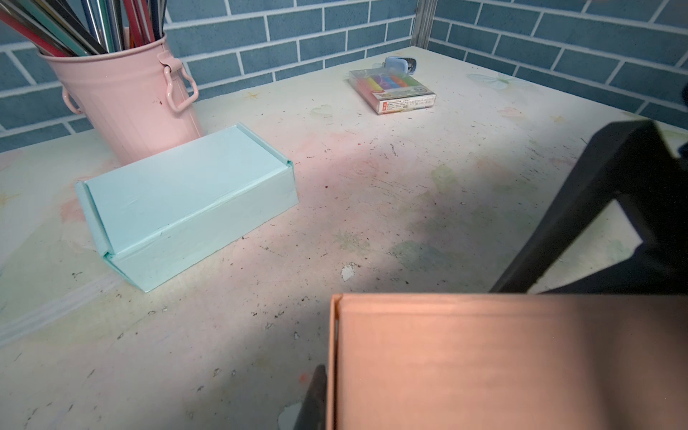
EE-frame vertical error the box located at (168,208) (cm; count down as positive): -2.1
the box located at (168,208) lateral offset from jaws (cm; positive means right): -12.8
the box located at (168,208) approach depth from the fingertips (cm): 11.8
